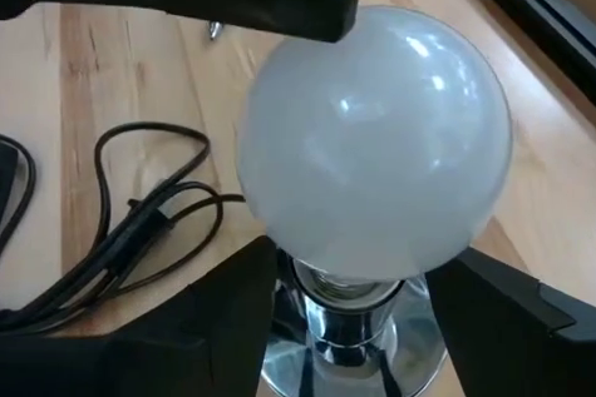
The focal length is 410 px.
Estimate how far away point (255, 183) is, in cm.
7.8
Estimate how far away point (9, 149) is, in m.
0.239
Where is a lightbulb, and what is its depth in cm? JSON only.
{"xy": [378, 139], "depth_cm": 6.8}
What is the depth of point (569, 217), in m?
0.222
